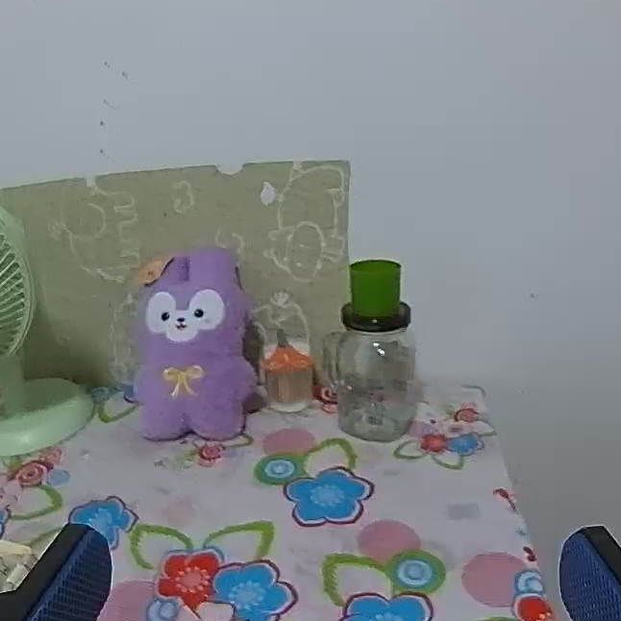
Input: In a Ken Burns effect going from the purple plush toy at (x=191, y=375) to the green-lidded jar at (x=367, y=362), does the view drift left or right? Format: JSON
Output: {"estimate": "right"}
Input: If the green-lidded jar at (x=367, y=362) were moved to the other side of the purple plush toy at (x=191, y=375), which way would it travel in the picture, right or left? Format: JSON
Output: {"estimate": "left"}
